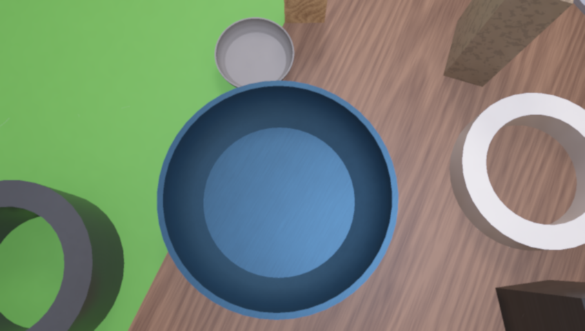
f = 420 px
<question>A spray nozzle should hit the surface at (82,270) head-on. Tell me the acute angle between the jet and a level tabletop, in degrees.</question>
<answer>90</answer>
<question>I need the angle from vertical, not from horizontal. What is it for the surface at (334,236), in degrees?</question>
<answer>90</answer>
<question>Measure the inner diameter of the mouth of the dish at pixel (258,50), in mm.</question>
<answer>57</answer>
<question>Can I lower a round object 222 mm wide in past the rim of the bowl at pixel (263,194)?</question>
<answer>No.</answer>
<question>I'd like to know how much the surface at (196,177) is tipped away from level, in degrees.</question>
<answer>39</answer>
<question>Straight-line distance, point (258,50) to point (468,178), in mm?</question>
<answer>178</answer>
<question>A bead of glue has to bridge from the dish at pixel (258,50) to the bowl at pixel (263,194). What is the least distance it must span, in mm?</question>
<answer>12</answer>
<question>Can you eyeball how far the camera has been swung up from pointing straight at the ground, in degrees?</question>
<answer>13</answer>
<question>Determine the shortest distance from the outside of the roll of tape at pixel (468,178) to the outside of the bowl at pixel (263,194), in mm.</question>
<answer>50</answer>
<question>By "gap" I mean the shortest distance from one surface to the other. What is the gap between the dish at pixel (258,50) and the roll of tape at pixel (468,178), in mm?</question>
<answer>132</answer>
